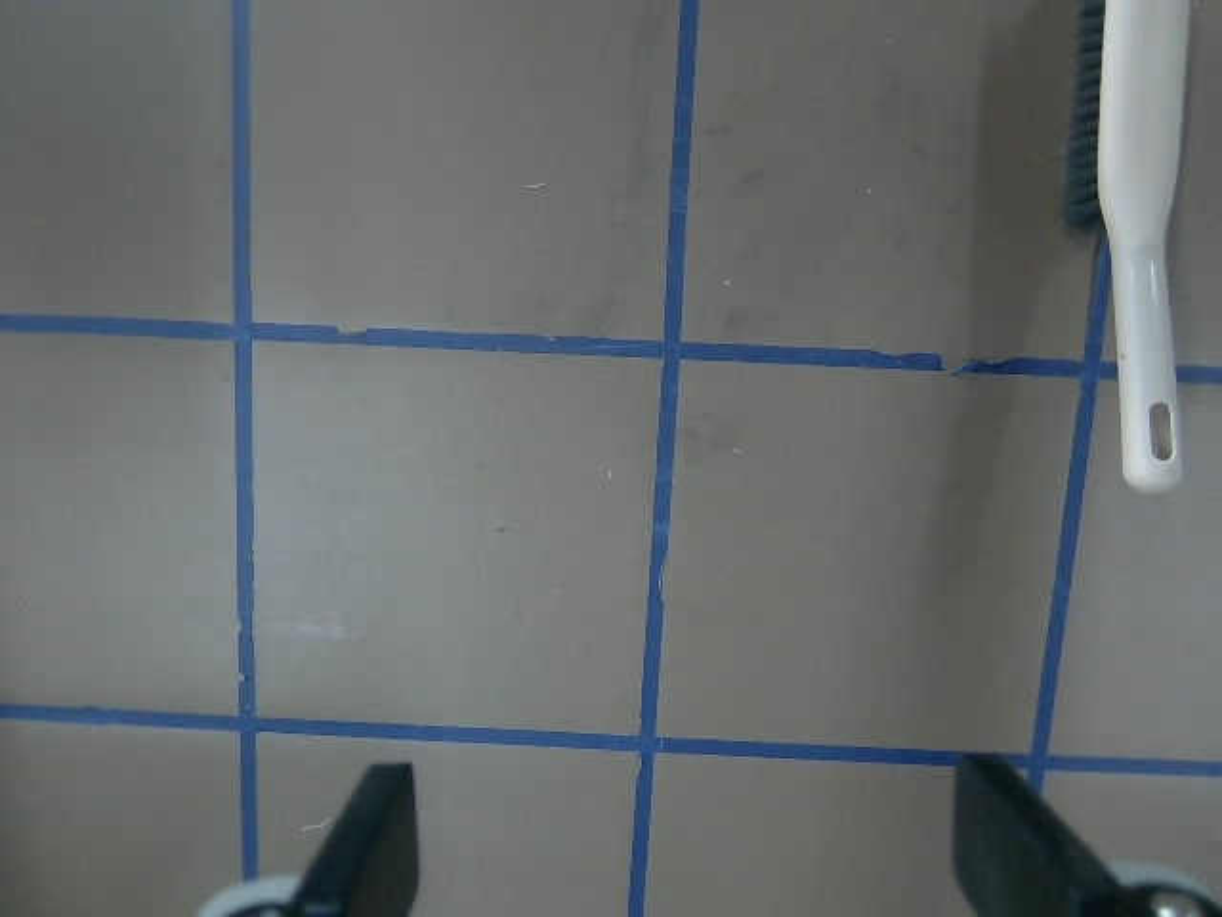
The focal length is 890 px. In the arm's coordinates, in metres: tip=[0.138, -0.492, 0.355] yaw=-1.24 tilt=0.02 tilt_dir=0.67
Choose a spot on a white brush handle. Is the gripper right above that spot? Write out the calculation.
White brush handle: pixel (1142, 29)
Going straight down, the gripper lands at: (644, 506)
Gap right in the image: about 0.240 m
Gap up in the image: about 0.235 m
Image right, in the arm's axes = (cos(yaw), sin(yaw)) = (cos(-1.24), sin(-1.24)) = (0.325, -0.946)
Image up, in the arm's axes = (-sin(yaw), cos(yaw)) = (0.946, 0.325)
Move = gap right * image right + gap up * image up = 0.240 * (0.325, -0.946) + 0.235 * (0.946, 0.325) = (0.300, -0.151) m
New position = tip + move = (0.138, -0.492) + (0.300, -0.151) = (0.438, -0.643) m
Distance to move = sqrt(0.300^2 + (-0.151)^2) = 0.336 m
Lined up (within 0.02 m)? 0.336 >= 0.02, so no
